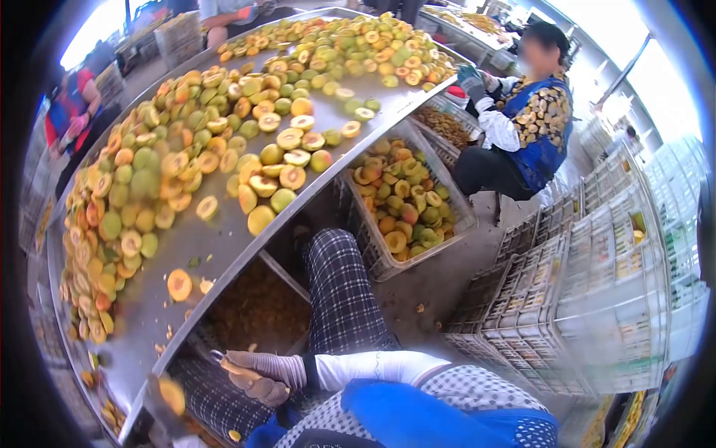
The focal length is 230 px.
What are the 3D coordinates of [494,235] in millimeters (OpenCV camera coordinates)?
(656, 31, 1058)

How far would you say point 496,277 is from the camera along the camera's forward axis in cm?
74.4

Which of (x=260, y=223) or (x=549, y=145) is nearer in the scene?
(x=260, y=223)

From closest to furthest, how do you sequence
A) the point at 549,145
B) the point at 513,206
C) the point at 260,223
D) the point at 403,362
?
1. the point at 403,362
2. the point at 260,223
3. the point at 549,145
4. the point at 513,206

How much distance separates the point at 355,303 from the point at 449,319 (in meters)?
0.596

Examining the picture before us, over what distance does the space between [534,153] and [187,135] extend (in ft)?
3.734

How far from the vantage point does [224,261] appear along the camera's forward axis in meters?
0.431

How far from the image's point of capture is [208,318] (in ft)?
1.874

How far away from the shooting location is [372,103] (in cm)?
64.3

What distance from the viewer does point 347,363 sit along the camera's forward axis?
1.063 ft

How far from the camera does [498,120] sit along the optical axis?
0.646 m

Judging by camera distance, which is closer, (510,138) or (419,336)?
(510,138)

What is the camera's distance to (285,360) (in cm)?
29.8

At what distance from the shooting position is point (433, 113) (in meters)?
1.028

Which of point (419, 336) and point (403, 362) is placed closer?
point (403, 362)

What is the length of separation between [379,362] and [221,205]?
19.11 inches

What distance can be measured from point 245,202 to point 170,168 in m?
0.241

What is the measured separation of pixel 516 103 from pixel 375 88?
57.6 centimetres

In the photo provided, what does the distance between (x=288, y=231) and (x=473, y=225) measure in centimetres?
65.6

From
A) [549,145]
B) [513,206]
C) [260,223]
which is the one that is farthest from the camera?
[513,206]

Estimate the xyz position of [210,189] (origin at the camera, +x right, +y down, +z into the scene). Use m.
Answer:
(-0.409, -0.104, 0.488)

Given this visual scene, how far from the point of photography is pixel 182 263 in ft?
1.310

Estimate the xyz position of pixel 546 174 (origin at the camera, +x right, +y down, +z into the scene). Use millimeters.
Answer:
(753, -233, 724)
